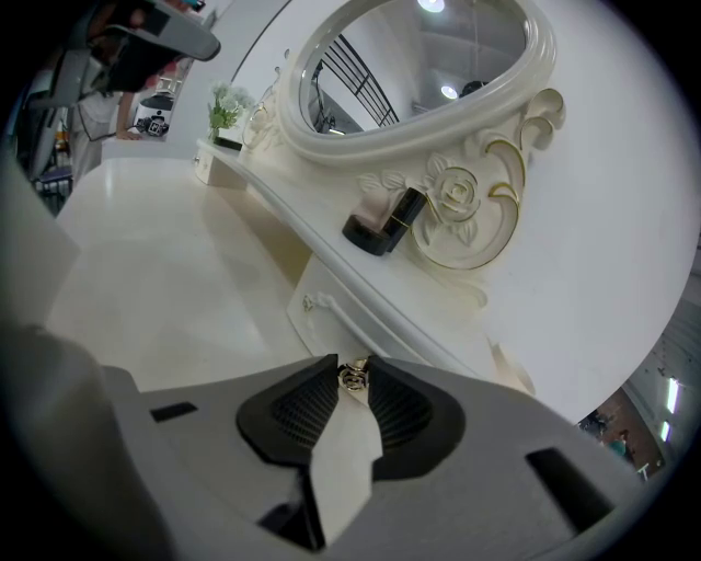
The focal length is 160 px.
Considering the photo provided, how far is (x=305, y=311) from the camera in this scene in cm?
14.0

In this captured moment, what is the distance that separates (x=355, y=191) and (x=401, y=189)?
0.071 metres

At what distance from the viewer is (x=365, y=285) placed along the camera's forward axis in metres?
0.104

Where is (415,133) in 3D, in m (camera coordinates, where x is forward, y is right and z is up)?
(0.161, 0.079, 0.181)

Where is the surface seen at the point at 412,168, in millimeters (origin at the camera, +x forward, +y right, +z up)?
(188, 79, 144)

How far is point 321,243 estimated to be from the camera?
12.0 cm

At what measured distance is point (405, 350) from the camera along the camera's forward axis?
0.302 ft

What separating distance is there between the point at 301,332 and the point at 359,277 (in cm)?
7.8

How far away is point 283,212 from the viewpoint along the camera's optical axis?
5.53 inches

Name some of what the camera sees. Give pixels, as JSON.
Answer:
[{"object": "dressing table", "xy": [141, 273]}]

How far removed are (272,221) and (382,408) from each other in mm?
339

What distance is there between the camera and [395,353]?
3.95 inches

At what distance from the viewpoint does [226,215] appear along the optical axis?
0.238 metres

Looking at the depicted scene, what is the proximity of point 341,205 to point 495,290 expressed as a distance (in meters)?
0.251

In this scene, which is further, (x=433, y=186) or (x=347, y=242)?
(x=433, y=186)

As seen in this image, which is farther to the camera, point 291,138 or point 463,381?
point 291,138

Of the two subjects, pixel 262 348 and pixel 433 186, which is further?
pixel 433 186

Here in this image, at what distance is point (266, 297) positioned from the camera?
165mm
